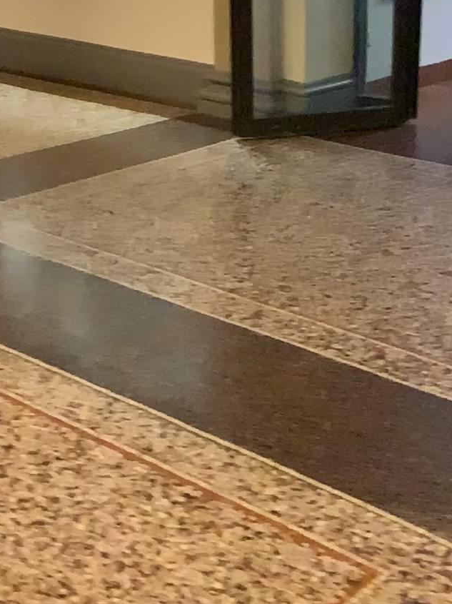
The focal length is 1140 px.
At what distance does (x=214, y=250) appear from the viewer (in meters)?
3.93

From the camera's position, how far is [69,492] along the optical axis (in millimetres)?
2545

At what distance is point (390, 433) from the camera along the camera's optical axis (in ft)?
9.04

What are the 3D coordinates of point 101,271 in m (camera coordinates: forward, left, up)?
(3.76, 0.40, 0.10)

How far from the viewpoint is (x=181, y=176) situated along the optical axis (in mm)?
4792

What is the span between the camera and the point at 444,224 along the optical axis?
417cm

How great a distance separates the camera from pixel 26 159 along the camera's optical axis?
16.4 feet

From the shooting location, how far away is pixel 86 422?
283 centimetres

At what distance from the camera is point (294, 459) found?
2648 mm

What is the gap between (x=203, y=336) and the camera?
3.29 meters
